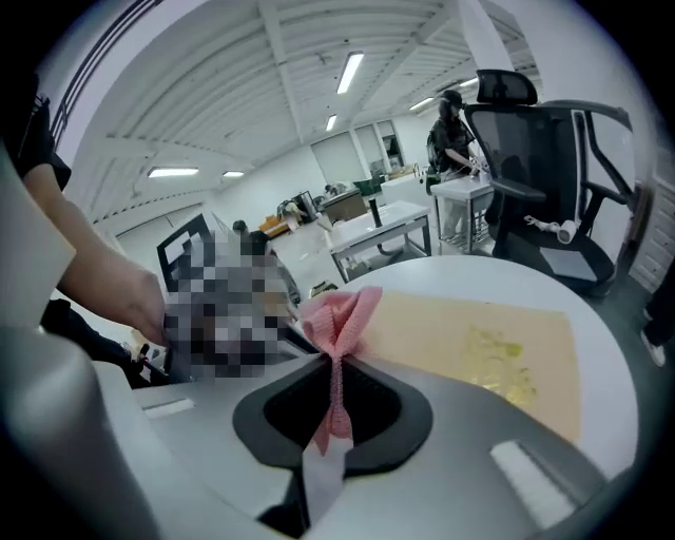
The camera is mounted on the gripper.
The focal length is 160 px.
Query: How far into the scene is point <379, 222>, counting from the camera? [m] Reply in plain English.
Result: The distance from the camera to point <379, 222> is 0.942 m.
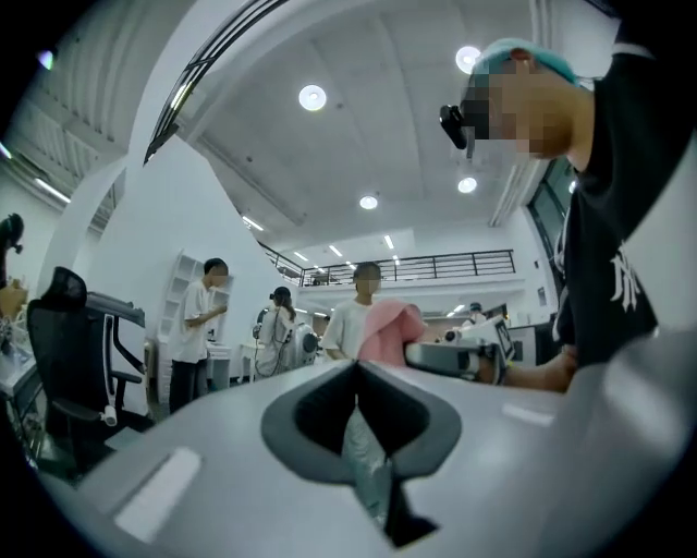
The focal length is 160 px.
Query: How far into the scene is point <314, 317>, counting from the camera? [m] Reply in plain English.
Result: The distance from the camera to point <314, 317> is 6.585 m.
